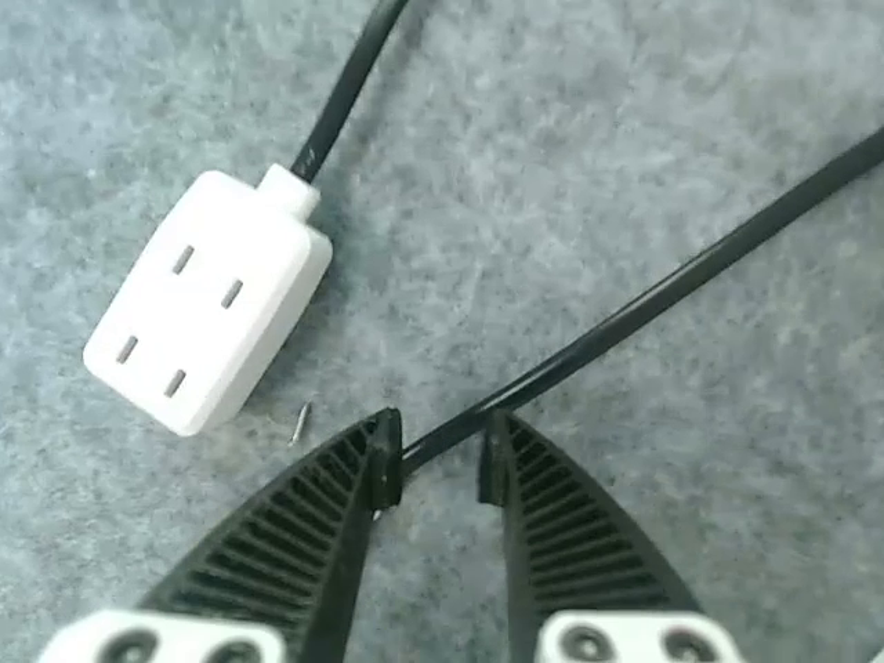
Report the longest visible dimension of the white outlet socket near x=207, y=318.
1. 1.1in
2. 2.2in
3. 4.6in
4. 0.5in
2
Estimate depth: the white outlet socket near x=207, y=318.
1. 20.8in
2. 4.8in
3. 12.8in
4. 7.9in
2
